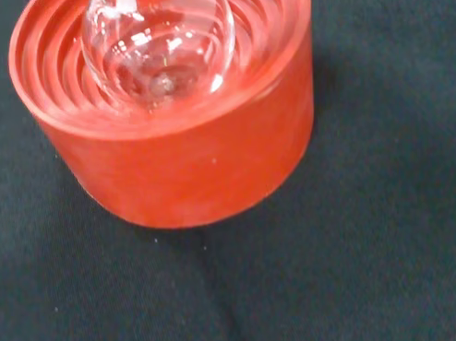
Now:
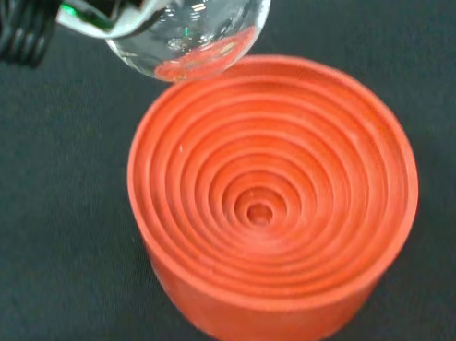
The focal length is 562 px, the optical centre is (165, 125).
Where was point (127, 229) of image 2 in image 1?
[49, 149]
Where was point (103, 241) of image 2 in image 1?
[25, 165]
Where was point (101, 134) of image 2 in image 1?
hidden
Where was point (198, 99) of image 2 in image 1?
out of view
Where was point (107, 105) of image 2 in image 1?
hidden
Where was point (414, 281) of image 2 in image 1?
[347, 126]
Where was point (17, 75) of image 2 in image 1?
out of view
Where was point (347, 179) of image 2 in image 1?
[246, 24]
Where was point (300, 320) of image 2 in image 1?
[207, 150]
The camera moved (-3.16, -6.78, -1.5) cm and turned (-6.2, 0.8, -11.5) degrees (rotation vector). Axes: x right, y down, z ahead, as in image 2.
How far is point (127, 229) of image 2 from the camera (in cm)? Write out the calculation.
Match in image 1: (49, 149)
Lens distortion: small
Corrected for the turn = (49, 149) rotated by (6.2, -0.8, 11.5) degrees = (44, 64)
Parallax in y = 64 - 229 = -165 px
Pixels from centre = 64 - 125 = -61 px
Depth = (focal length · move down - pixels from centre · move ahead) / parallax = (562 · (-6.78) - (-61) · (-1.5)) / (-165) = (-3810.36 - 91.5) / (-165) = -3901.86 / (-165) = 23.6 cm
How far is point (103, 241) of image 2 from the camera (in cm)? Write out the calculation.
Match in image 1: (25, 165)
Lens distortion: small
Corrected for the turn = (25, 165) rotated by (6.2, -0.8, 11.5) degrees = (17, 75)
Parallax in y = 75 - 241 = -166 px
Pixels from centre = 75 - 125 = -50 px
Depth = (focal length · move down - pixels from centre · move ahead) / parallax = (562 · (-6.78) - (-50) · (-1.5)) / (-166) = (-3810.36 - 75) / (-166) = -3885.36 / (-166) = 23.4 cm
